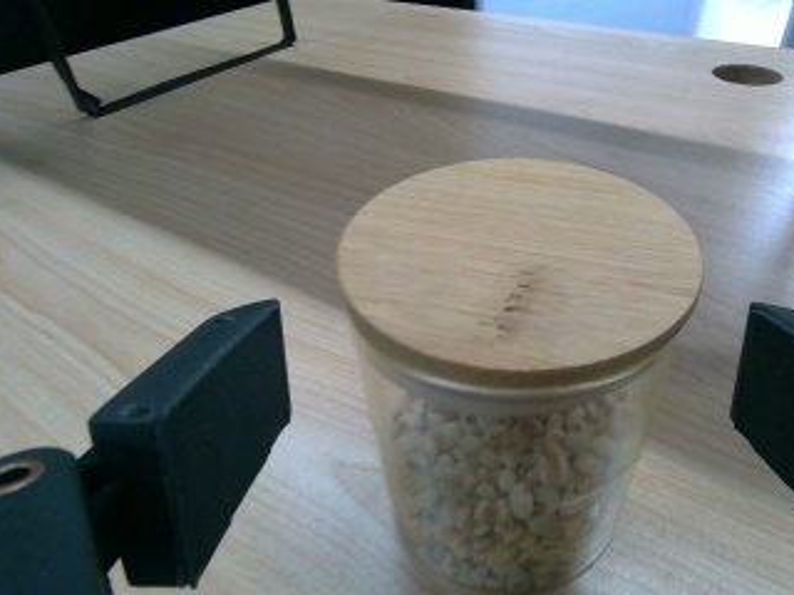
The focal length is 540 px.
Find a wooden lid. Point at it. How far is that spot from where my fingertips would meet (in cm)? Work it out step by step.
Where the fingertips would meet: pixel (504, 327), depth ≈ 11.2 cm
Wooden lid: pixel (519, 264), depth ≈ 9.8 cm
Ahead = object depth - fingertip depth = 9.8 - 11.2 = -1.4 cm
Right of the fingertips ≈ 0.2 cm
Down from the fingertips ≈ -1.2 cm
Straight-line distance = √(ahead² + right² + down²) = √((-1.4)² + 0.2² + (-1.2)²) = 1.9 cm
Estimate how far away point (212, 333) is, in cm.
8.2
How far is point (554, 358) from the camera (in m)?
0.080
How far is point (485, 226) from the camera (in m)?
0.107
